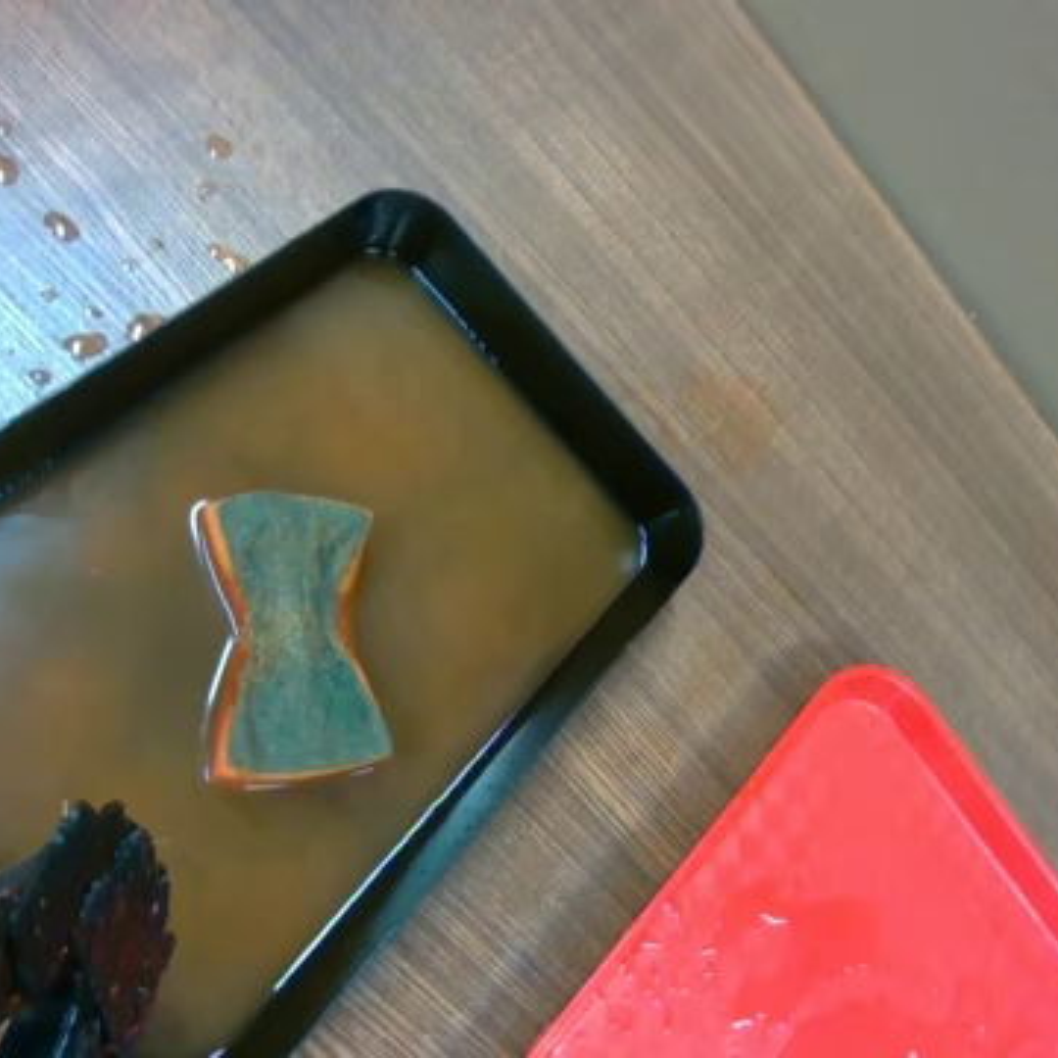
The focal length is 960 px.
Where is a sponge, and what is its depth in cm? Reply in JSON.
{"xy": [295, 636], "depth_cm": 30.3}
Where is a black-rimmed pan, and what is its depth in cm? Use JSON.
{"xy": [662, 530], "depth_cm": 39.6}
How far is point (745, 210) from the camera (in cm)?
50.3
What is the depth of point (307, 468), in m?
0.35
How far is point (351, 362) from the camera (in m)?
0.36
